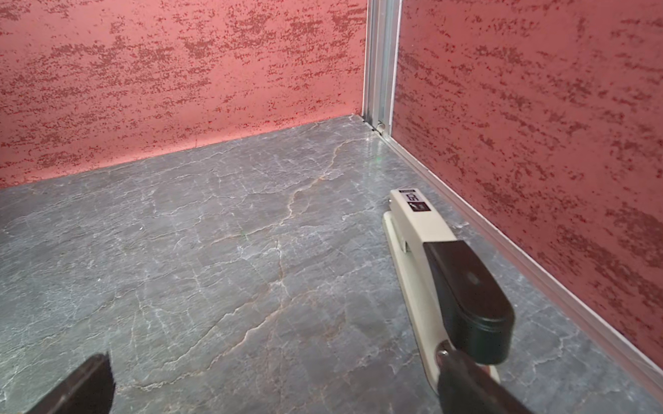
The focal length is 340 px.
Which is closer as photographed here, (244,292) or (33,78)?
(244,292)

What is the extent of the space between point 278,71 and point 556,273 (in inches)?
14.49

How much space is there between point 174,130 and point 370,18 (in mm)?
306

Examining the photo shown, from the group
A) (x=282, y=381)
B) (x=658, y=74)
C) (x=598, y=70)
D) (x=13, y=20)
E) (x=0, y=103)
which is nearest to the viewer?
(x=282, y=381)

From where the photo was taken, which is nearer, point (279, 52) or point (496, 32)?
point (496, 32)

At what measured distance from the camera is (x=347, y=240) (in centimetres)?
30.3

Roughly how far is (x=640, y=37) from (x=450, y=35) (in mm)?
171

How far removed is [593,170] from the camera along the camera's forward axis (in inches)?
11.35

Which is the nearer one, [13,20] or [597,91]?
[597,91]

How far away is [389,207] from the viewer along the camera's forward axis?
13.33 inches

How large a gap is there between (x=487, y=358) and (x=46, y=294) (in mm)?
315

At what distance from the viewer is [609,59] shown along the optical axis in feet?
0.848

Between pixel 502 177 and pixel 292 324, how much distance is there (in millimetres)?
252

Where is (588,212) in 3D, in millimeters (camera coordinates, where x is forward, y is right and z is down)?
(301, 191, 2)

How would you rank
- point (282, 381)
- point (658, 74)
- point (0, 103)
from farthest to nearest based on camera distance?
point (0, 103) → point (658, 74) → point (282, 381)

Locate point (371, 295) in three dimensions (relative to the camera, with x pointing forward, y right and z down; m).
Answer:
(0.263, 0.026, 0.060)

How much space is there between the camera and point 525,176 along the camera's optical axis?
13.48 inches

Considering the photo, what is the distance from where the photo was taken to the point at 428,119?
45.1 cm

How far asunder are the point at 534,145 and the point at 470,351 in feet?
0.688

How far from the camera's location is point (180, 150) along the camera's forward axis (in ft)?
1.391

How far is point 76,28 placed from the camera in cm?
32.7

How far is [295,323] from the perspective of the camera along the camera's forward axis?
24.3cm

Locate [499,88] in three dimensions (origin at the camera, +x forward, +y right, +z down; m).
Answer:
(0.343, 0.152, -0.105)
